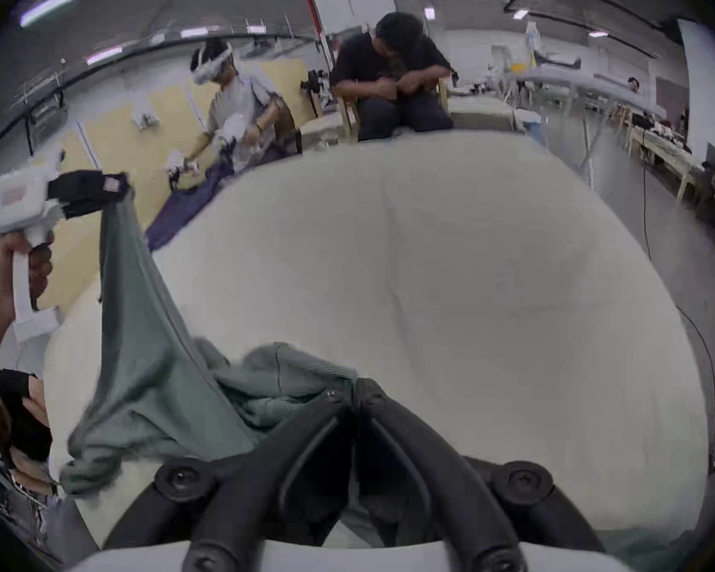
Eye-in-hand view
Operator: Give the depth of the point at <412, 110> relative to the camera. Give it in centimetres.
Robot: Roughly 92 centimetres.
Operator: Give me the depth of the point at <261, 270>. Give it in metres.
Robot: About 0.39 metres from the camera.
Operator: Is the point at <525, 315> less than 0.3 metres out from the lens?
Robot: Yep
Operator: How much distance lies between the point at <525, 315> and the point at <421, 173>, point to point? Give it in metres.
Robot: Estimated: 0.43 metres.
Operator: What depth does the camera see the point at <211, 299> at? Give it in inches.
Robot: Approximately 15 inches.
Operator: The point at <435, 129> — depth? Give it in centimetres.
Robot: Approximately 91 centimetres.
